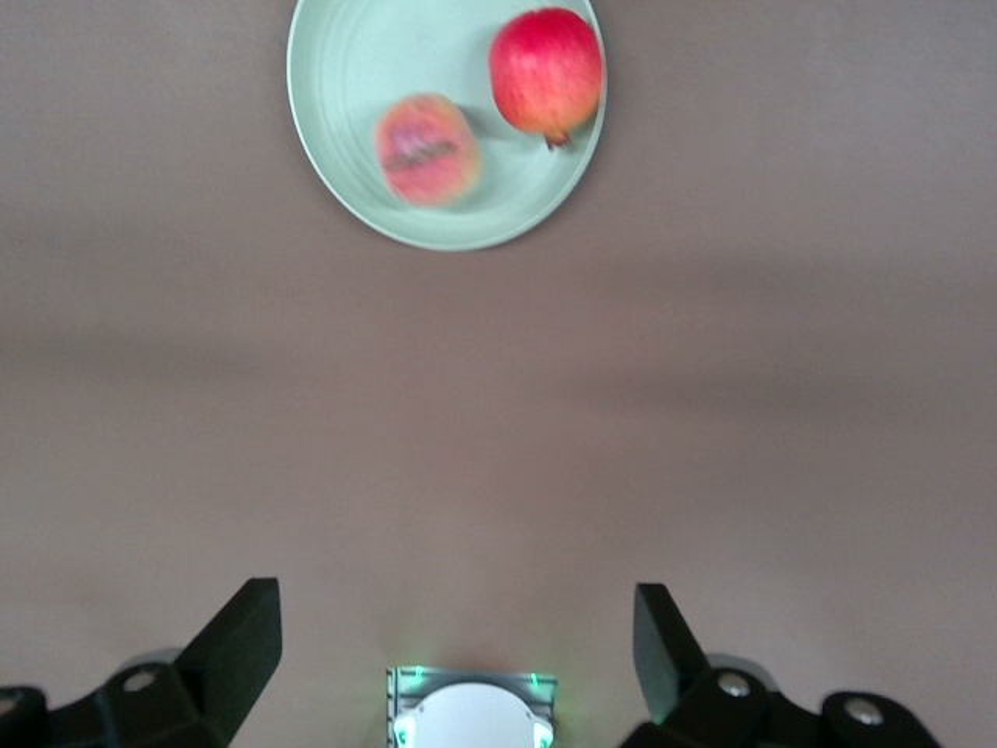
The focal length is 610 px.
Give me the fingertip distance to the mint green plate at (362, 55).
[a] 413 mm
[b] 862 mm
[c] 198 mm
[d] 95 mm
a
How far should I advance the hand so its fingertips are level with the red apple-like fruit at (424, 139)?
[a] 1474 mm
[b] 824 mm
[c] 257 mm
[d] 461 mm
c
What's the lateral misalignment of the red apple-like fruit at (424, 139) relative to the jaws?
[a] 38 mm right
[b] 38 mm left
b
Vertically, in the gripper's view, how far is the red apple-like fruit at (424, 139) from the jaws' center line?
[a] 188 mm down
[b] 188 mm up
b
